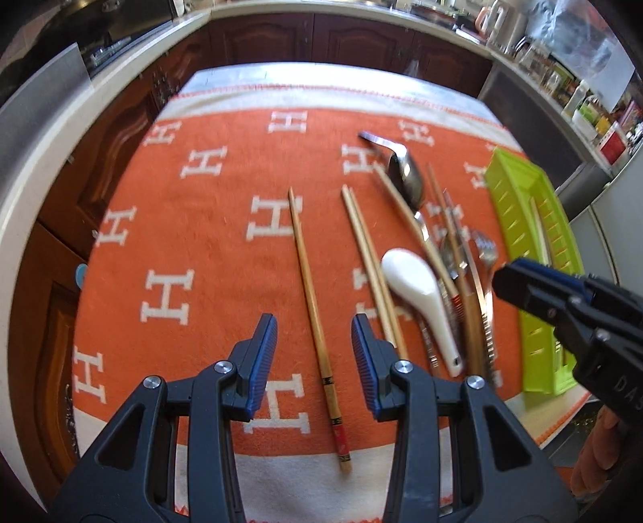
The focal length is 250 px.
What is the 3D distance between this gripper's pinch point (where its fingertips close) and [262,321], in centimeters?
3.1

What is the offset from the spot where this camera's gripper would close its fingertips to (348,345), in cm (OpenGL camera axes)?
(2.5, -3.2, -4.0)

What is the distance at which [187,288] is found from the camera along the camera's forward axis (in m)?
0.178

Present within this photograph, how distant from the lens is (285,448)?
0.131m

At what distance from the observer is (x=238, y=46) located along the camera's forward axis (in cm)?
60.9

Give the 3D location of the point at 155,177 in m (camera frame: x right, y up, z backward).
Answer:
(-0.178, 0.084, -0.226)

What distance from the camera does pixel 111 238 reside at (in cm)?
18.9

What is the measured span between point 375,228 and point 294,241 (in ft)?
0.240

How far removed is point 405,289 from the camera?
177 millimetres

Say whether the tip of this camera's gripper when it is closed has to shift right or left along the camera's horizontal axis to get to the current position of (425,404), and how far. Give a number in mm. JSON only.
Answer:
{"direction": "right", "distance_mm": 33}

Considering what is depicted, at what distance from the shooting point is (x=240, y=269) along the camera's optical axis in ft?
0.621

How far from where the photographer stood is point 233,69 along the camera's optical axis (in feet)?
1.218

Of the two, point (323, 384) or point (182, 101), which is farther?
point (182, 101)

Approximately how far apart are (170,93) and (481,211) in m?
0.658

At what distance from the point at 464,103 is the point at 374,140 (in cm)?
34.4

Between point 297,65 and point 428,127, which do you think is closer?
point 428,127

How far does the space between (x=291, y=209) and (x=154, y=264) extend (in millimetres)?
133

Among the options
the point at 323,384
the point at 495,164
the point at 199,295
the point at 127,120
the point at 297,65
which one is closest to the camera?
the point at 323,384

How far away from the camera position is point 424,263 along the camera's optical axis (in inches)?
7.62

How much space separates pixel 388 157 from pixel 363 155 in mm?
30

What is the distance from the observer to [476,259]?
0.202 m

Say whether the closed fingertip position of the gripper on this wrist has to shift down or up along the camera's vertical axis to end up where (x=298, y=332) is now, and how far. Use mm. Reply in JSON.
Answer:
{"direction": "down", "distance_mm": 22}

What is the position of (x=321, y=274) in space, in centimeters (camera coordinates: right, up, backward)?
(0.5, -1.6, -19.3)

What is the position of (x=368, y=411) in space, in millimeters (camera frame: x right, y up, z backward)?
(39, -113, -148)

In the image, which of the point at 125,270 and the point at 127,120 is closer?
the point at 125,270

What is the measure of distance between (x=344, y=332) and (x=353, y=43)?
0.933 meters

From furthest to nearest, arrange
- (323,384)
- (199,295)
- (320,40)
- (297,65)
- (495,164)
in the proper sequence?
(320,40) > (297,65) > (495,164) > (199,295) > (323,384)
